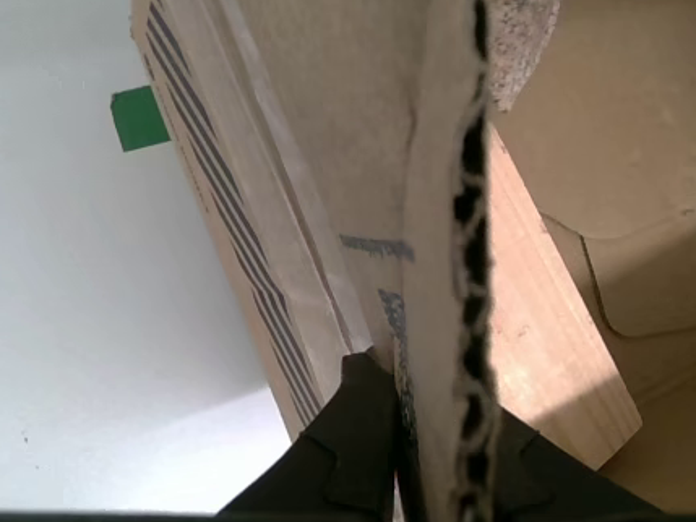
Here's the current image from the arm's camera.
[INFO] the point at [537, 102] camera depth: 9.8 inches
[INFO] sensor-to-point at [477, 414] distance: 2.4 inches
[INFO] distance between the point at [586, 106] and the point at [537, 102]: 0.8 inches
